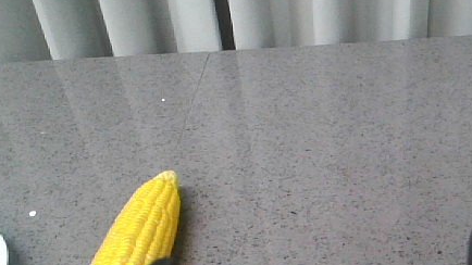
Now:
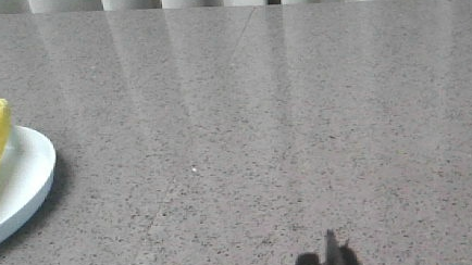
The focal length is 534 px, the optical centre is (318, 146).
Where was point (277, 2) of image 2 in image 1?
[232, 48]
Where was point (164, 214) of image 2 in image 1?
out of view
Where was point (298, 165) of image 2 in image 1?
[260, 248]
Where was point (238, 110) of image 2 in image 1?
[197, 182]
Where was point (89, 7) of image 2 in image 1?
[36, 56]
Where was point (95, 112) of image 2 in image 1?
[47, 189]
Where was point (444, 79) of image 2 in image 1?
[401, 139]
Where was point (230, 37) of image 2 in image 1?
[185, 91]
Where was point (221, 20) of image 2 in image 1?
[175, 70]
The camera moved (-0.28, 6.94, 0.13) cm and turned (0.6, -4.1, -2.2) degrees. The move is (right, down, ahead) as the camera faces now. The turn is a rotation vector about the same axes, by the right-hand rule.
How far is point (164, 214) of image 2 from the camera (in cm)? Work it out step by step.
Same point in image 1: out of view, so can't triangulate
Depth ≈ 38.3 cm
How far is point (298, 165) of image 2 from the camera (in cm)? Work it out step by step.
Same point in image 1: (260, 248)
Lens distortion: small
Without the rotation = (260, 248) rotated by (-0.6, 4.1, 2.2) degrees = (294, 252)
Shift in y = 252 - 165 = 87 px
Pixels from centre = 252 - 146 = 106 px
Depth = (focal length × move down - pixels from centre × move ahead) / shift = (534 × 6.94 - 106 × 0.13) / 87 = (3705.96 - 13.78) / 87 = 3692.18 / 87 = 42.4 cm
